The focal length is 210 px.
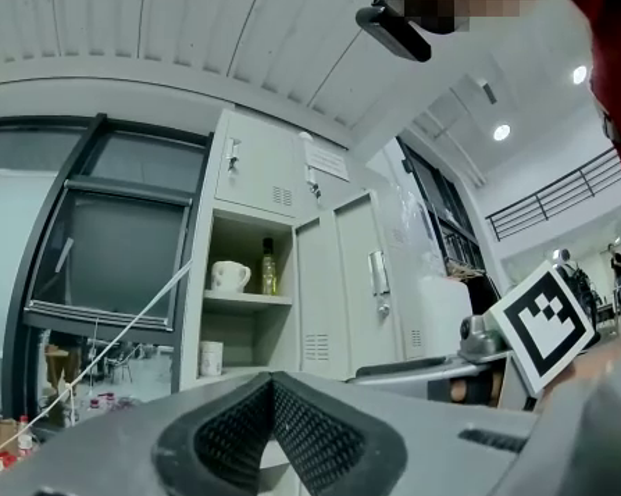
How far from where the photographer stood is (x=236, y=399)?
0.225 ft

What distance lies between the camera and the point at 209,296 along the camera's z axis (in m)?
0.471

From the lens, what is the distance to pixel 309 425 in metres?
0.068

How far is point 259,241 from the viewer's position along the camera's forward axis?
705 mm

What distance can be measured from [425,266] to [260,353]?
98.0 centimetres

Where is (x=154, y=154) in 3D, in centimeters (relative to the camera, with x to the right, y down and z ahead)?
(-119.7, -79.0, 132.6)

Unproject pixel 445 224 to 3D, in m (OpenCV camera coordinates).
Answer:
(2.537, -0.474, 3.760)

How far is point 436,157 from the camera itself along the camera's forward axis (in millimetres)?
4852

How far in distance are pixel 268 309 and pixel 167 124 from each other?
5.643 ft

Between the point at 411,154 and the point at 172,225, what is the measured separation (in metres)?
5.263

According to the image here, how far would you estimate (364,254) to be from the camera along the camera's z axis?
1.580 ft

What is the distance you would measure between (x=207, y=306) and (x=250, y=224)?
31.5 centimetres

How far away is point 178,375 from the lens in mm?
806

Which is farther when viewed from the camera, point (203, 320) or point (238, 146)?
point (203, 320)

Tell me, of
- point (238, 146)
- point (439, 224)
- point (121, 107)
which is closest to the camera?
point (238, 146)

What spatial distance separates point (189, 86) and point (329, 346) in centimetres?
191.3

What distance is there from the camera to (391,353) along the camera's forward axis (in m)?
0.372

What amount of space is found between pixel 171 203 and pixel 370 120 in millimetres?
1886

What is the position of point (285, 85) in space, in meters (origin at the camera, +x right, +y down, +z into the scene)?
(-0.158, -1.420, 1.598)

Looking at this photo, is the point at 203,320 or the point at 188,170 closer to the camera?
the point at 203,320

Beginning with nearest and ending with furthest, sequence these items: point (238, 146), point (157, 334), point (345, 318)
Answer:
1. point (345, 318)
2. point (238, 146)
3. point (157, 334)

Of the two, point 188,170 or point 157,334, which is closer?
point 157,334

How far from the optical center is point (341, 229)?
547mm
